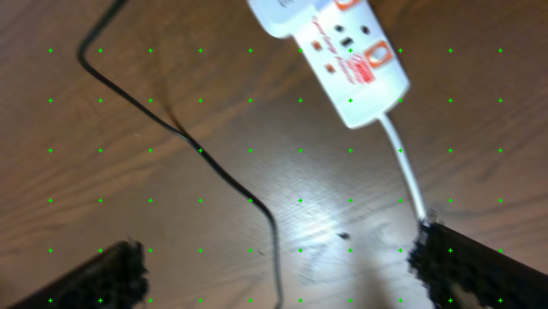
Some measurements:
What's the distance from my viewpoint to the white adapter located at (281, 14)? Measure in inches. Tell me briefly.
Depth: 8.2 inches.
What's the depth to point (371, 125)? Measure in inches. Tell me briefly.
Around 11.2 inches.
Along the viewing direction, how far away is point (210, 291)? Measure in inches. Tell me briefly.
14.8 inches from the camera.
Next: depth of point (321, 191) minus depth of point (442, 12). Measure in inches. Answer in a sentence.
Point (321, 191) is 2.5 inches farther back.
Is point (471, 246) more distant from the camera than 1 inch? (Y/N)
Y
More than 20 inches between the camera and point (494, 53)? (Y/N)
N
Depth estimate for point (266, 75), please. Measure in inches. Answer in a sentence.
I'd estimate 11.1 inches.
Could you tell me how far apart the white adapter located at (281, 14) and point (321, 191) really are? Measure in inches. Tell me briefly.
About 7.2 inches.
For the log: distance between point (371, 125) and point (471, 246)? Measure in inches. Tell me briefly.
Looks like 8.8 inches.
